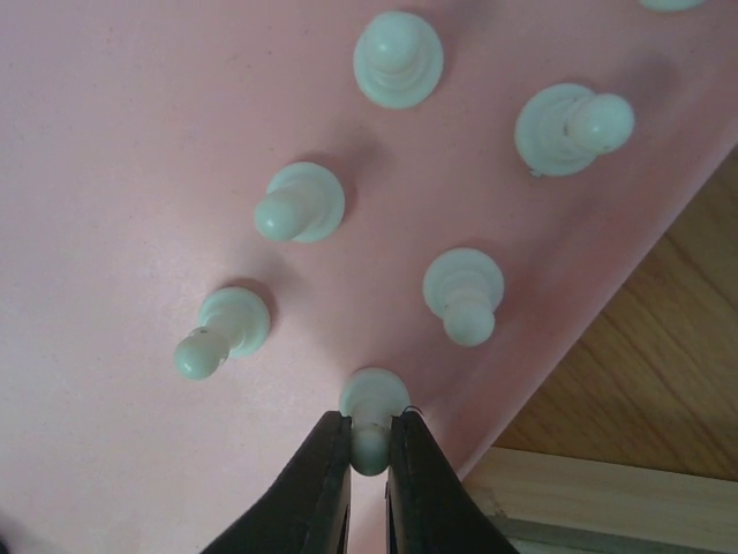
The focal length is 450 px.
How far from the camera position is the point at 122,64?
0.294 feet

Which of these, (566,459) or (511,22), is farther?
(566,459)

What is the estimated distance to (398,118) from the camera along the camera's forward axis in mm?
86

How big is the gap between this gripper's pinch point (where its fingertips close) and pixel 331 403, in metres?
0.01

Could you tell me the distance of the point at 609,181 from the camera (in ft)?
0.28

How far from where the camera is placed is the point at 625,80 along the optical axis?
8.0 cm

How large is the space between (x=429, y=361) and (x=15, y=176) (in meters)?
0.10

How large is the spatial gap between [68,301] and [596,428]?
0.13m

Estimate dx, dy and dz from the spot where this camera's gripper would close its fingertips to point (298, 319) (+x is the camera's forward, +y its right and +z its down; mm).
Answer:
(6, -17, -24)

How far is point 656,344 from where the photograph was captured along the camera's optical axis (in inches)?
3.78

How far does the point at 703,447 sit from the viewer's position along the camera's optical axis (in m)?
0.10

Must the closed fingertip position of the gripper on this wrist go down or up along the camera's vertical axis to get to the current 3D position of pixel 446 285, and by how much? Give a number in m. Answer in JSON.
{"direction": "up", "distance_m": 0.032}

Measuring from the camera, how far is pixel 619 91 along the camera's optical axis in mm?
80

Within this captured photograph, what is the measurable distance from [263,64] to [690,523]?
124mm

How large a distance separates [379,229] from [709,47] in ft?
0.21

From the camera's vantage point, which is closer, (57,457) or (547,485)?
(547,485)

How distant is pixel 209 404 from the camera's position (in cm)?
11.1

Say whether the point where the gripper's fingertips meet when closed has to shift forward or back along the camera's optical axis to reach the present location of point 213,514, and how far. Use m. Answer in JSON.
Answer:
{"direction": "forward", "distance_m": 0.026}

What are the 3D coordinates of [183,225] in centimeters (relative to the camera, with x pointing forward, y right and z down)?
(9.8, -4.0, -1.1)

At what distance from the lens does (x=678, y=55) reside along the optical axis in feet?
0.25

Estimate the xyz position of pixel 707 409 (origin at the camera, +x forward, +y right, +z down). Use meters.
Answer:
(0.099, 0.075, 0.029)

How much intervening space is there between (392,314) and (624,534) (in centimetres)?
6.2

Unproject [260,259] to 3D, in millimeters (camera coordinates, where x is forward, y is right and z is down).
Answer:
(98, -24, -4)

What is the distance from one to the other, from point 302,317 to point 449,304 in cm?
3.6

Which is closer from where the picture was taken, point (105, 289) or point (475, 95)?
point (475, 95)
